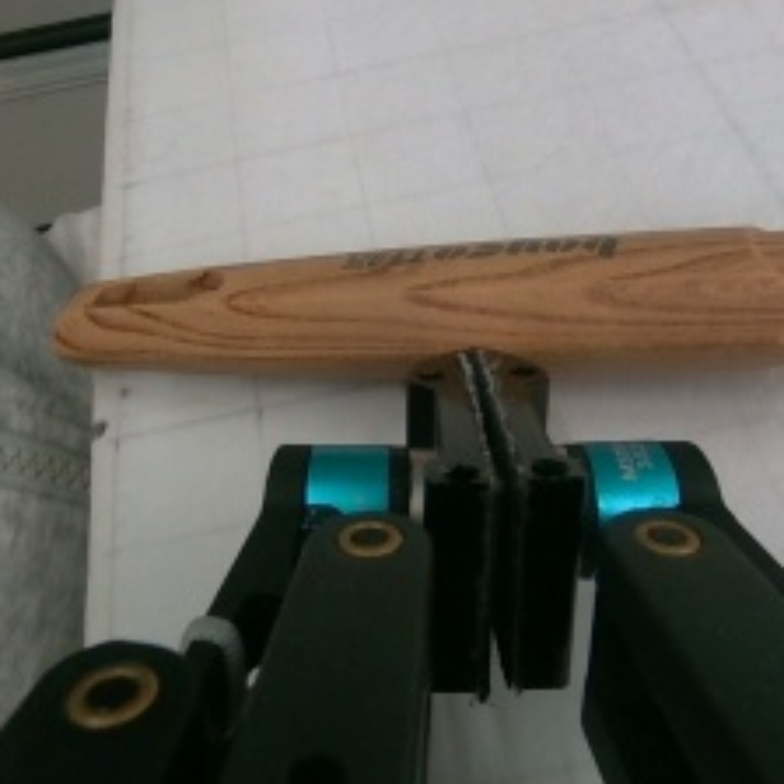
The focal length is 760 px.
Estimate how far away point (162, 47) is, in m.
0.176
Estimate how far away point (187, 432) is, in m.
0.122
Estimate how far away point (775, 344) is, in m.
0.103
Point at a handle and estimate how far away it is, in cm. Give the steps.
Position in the image: (474, 302)
Edge pixels: (484, 244), (487, 349)
Apparent size = √((487 - 484)² + (349 - 244)²) = 105 px
Physical size ≈ 1.4 cm
Depth = focal length · physical size / apparent size = 760 · 1.4 / 105 = 10.1 cm
